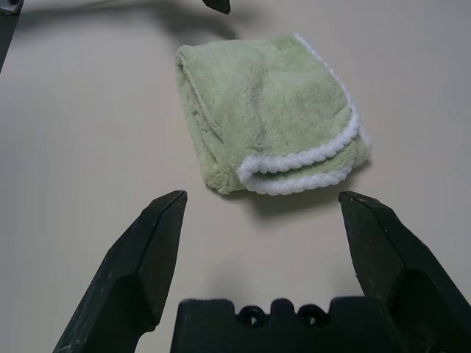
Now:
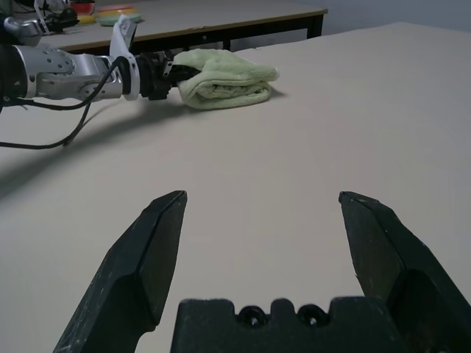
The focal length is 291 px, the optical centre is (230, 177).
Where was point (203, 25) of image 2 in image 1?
out of view
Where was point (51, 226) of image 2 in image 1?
[83, 74]
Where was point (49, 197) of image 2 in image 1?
[81, 45]
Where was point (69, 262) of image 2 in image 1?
[100, 111]
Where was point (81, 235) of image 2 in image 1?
[113, 88]
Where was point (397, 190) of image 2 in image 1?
[457, 112]
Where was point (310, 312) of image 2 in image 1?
on the gripper
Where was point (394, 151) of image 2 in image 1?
[466, 71]
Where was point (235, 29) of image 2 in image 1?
out of view
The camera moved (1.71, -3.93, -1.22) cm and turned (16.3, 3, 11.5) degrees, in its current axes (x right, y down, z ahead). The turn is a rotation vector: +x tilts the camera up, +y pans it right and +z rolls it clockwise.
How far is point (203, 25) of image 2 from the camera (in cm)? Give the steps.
Same point in image 1: out of view, so can't triangulate
Depth ≈ 120.4 cm
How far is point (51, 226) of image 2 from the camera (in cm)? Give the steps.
Same point in image 1: (83, 74)
Lens distortion: small
Without the rotation = (83, 74) rotated by (-16.3, -3, -11.5) degrees = (61, 190)
Parallax in y = 190 - 226 = -36 px
Pixels from centre = 190 - 177 = 13 px
Depth = (focal length · move down - pixels from centre · move ahead) / parallax = (291 · (-3.93) - 13 · (-1.22)) / (-36) = (-1143.63 - (-15.86)) / (-36) = -1127.77 / (-36) = 31.3 cm
